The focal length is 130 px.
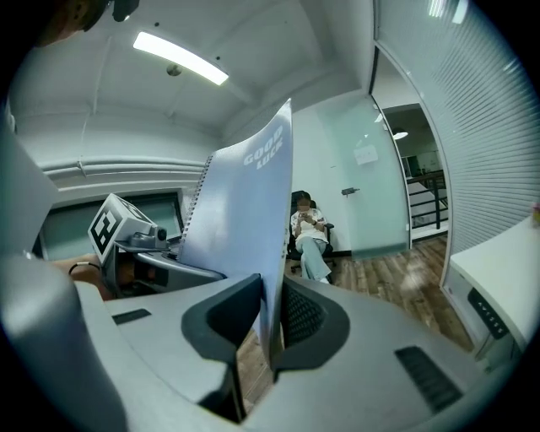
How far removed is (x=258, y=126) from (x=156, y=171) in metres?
1.926

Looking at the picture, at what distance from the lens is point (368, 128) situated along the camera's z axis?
4.014 feet

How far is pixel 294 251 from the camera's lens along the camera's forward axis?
1.448 meters

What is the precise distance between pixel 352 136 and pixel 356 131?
0.094 meters

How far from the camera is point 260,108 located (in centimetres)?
201.0

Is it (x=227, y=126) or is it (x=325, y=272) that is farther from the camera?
(x=227, y=126)

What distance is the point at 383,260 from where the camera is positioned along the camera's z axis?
4.175 ft

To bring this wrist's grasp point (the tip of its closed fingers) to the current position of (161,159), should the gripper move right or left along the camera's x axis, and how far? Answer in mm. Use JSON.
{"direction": "left", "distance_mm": 1742}

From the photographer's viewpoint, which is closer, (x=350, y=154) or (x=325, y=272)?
(x=325, y=272)

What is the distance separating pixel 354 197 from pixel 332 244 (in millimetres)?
732

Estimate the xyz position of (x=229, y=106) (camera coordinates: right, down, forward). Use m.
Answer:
(-0.844, -2.136, 2.025)

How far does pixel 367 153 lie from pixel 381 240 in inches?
44.74

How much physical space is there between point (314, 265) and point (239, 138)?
2.570 metres

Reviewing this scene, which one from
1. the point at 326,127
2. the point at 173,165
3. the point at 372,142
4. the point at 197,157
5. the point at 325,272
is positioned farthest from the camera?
the point at 197,157

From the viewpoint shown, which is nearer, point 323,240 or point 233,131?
point 323,240

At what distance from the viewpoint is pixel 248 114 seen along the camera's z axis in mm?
2154

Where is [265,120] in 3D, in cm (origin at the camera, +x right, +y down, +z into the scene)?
(-10.8, -168.6, 199.0)

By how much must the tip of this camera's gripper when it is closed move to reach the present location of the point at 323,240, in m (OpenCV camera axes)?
(0.591, 0.244, 1.241)

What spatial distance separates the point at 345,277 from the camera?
1.275 metres

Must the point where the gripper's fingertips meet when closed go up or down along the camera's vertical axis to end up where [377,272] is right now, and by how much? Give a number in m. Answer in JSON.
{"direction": "down", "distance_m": 0.619}

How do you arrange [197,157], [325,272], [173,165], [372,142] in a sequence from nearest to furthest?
[325,272] → [372,142] → [173,165] → [197,157]

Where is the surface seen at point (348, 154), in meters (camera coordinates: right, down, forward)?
(1.011, -0.767, 1.422)

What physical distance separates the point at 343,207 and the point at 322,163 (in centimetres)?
68.2

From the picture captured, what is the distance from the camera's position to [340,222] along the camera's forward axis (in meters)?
1.632

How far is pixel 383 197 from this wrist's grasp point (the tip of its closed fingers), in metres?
1.839

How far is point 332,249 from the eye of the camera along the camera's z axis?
1286 millimetres

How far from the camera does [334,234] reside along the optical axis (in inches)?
67.02
